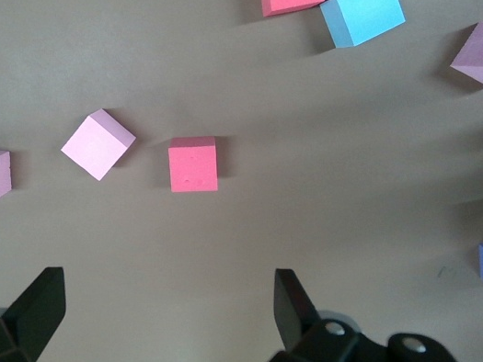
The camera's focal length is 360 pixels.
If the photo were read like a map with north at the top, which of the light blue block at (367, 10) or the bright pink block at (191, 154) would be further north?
The light blue block

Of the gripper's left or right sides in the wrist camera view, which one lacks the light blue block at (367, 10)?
Left

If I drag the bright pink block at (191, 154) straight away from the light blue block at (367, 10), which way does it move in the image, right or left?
Left

